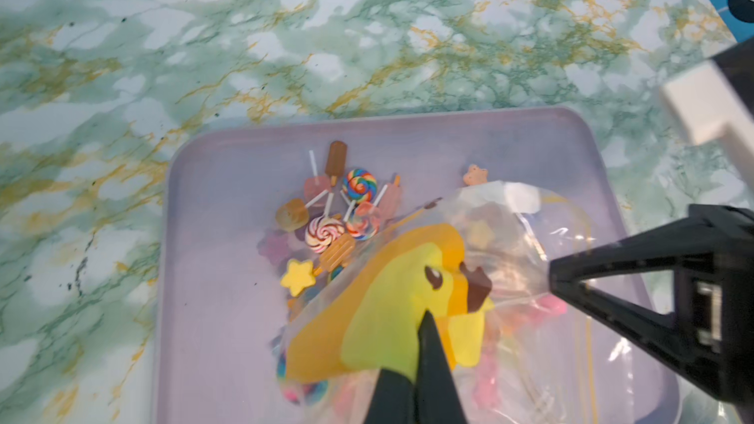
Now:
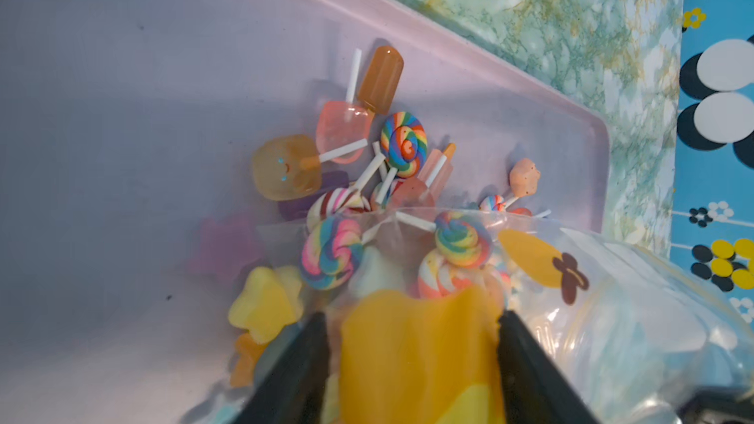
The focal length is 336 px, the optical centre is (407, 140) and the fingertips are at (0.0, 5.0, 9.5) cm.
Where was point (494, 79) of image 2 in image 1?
[424, 126]
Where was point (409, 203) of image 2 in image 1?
[364, 216]
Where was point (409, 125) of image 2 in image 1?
[359, 175]
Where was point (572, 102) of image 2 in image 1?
[521, 108]
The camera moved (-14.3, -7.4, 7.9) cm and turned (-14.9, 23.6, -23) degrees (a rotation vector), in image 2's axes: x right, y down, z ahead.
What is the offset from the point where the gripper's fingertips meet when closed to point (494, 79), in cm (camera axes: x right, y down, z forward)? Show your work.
In image 1: (424, 126)
Lens distortion: small
Without the rotation = (424, 126) rotated by (14.9, -23.6, 23) degrees = (305, 12)
Shift in x = 305 − 494 = -189 px
Pixels from centre = 305 − 407 = -102 px
Depth = (focal length × move right − pixels from centre × move ahead) / shift = (336 × (-14.3) − (-102) × 7.9) / (-189) = (-4804.8 − (-805.8)) / (-189) = -3999 / (-189) = 21.2 cm
Right of the camera ≈ 5.5 cm
Down from the camera ≈ -3.6 cm
From the fingertips = (right, down, depth) − fingertips = (5.5, -3.6, 21.2) − (0.0, 5.0, 9.5) = (5.5, -8.6, 11.7) cm
Would the fingertips close on that exact spot? no
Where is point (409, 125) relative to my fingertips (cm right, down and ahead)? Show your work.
In image 1: (359, 175)
Lens distortion: small
Without the rotation = (359, 175) rotated by (14.9, -23.6, 23) degrees = (207, 29)
Shift in x = 207 − 409 = -202 px
Pixels from centre = 207 − 407 = -200 px
Depth = (focal length × move right − pixels from centre × move ahead) / shift = (336 × (-14.3) − (-200) × 7.9) / (-202) = (-4804.8 − (-1580)) / (-202) = -3224.8 / (-202) = 16.0 cm
Right of the camera = (x − centre x) × depth / focal length = (409 − 407) × 16.0 / 336 = 0.1 cm
Down from the camera = (y − centre y) × depth / focal length = (125 − 140) × 16.0 / 336 = -0.7 cm
From the fingertips = (right, down, depth) − fingertips = (0.1, -0.7, 16.0) − (0.0, 5.0, 9.5) = (0.1, -5.7, 6.5) cm
Would the fingertips close on that exact spot? no
